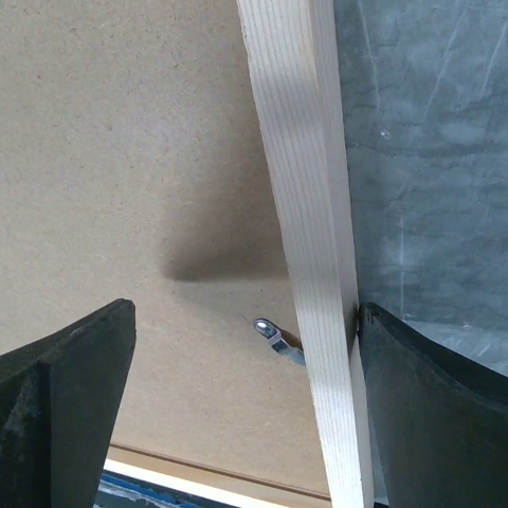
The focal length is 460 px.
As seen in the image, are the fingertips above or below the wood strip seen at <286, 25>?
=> Below.
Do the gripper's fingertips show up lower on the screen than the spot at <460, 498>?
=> No.
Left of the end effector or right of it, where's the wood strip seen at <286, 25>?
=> Right.
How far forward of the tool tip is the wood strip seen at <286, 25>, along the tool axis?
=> 1.8 centimetres.
